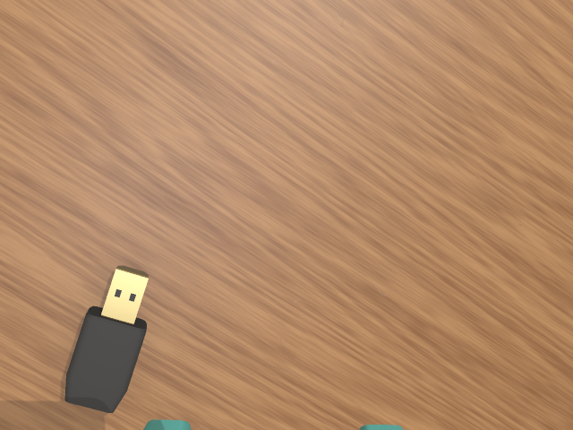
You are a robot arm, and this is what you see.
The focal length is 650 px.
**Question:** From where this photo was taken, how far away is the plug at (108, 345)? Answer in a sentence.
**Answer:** The plug at (108, 345) lies at roughly 15.1 cm from the camera.

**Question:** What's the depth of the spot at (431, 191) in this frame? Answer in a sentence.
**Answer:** Seen from the camera, the spot at (431, 191) lies at a depth of 17.7 cm.

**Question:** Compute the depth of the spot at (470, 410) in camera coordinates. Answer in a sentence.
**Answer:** The spot at (470, 410) lies at roughly 18.3 cm from the camera.

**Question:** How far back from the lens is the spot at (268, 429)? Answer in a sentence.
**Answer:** The spot at (268, 429) sits 17.2 cm from the camera.

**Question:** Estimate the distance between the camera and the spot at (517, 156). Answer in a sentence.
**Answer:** The spot at (517, 156) has a depth from the camera of 18.1 cm.

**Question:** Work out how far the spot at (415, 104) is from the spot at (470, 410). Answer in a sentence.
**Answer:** The distance of the spot at (415, 104) from the spot at (470, 410) is about 8.7 cm.

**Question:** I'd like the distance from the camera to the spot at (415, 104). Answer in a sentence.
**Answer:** The spot at (415, 104) sits 17.4 cm from the camera.

